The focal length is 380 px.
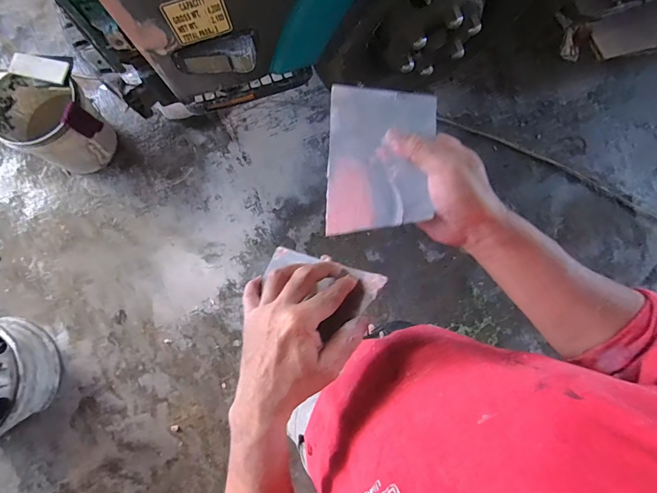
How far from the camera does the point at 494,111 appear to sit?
180.7 cm

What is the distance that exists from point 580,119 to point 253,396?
6.860ft

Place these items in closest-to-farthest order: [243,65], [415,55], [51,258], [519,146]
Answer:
[243,65] → [415,55] → [51,258] → [519,146]

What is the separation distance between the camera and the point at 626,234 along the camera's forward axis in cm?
168.3

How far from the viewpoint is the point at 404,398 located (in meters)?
0.349

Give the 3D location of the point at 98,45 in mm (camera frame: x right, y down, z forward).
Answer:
(-558, -487, 886)

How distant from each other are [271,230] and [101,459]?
1061mm

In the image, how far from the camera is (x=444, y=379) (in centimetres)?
35.3

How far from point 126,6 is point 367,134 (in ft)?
2.259

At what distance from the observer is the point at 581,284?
0.355 m

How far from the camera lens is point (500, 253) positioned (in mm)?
353

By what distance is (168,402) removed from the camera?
1.412 meters

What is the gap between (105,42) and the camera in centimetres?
88.1

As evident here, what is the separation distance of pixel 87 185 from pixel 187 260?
0.602m

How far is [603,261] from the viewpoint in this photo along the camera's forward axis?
1.709m

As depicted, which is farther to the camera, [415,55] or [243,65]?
[415,55]

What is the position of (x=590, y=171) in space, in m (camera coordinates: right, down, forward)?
(1.185, -0.340, 1.742)

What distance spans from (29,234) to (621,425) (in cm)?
196.0

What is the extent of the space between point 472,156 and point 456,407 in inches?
8.32

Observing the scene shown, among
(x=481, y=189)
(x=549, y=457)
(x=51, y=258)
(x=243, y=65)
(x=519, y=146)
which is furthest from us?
(x=519, y=146)

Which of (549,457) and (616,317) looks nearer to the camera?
(549,457)

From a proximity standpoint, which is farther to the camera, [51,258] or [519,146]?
[519,146]

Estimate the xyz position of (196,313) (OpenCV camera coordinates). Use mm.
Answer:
(-516, 259, 1469)
